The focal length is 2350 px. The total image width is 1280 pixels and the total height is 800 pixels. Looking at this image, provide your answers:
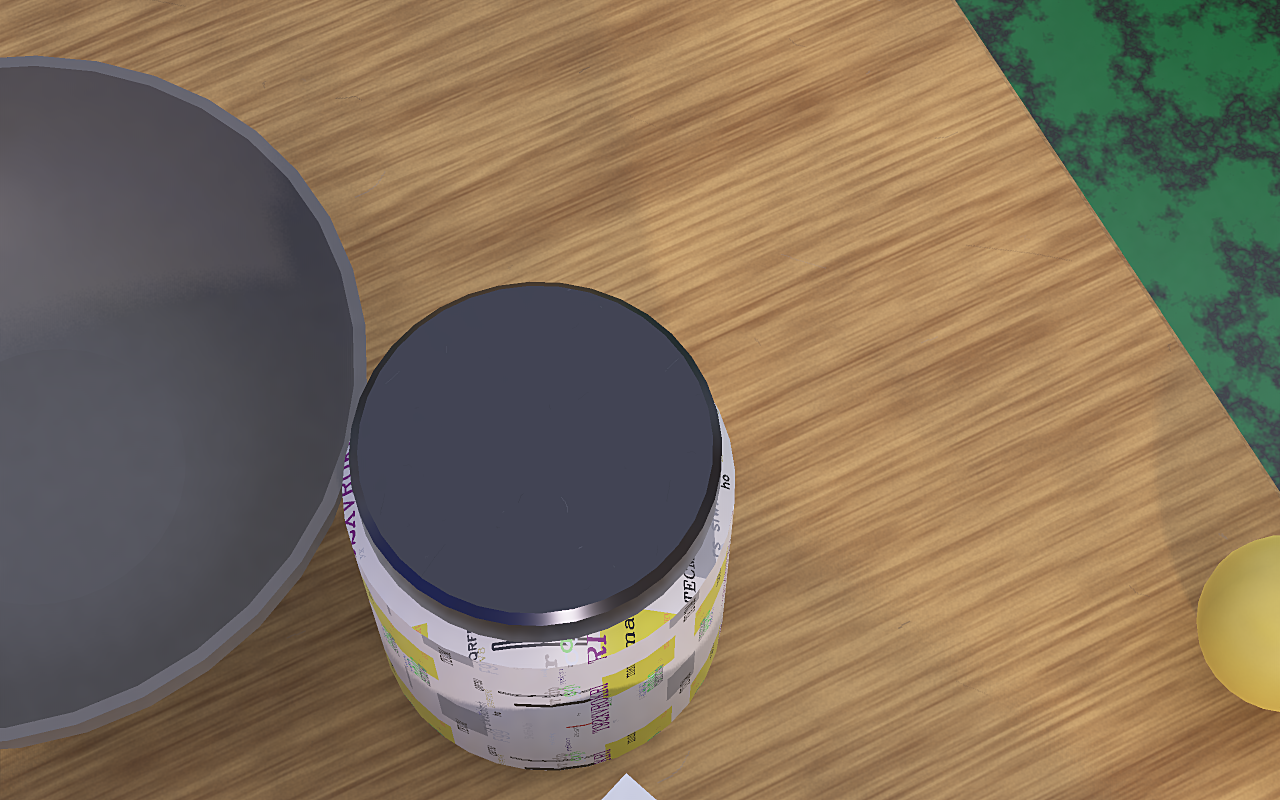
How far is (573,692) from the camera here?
1.691 feet

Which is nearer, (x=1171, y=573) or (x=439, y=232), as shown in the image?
(x=1171, y=573)

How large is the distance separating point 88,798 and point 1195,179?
95.2 cm

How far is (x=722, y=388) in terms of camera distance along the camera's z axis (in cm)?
62.0

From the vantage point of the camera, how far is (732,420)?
616 millimetres

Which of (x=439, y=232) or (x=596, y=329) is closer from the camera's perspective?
(x=596, y=329)

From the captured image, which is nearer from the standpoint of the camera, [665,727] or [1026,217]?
[665,727]

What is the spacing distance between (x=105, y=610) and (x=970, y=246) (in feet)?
0.812

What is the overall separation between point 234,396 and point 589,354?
141 mm

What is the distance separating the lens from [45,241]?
62.0 centimetres

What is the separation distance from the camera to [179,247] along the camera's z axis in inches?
24.18

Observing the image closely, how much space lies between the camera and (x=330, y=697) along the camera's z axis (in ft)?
1.921

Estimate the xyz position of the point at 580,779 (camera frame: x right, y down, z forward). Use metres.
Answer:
(-0.015, 0.093, 0.577)

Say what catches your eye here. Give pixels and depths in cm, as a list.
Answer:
- jar [542, 522]: 49.0 cm

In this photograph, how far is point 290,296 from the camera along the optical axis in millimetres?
596

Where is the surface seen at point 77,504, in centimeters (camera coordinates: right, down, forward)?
(-14.4, 2.7, 60.2)

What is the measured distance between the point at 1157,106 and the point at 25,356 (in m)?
0.923

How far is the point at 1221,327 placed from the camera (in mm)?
1338
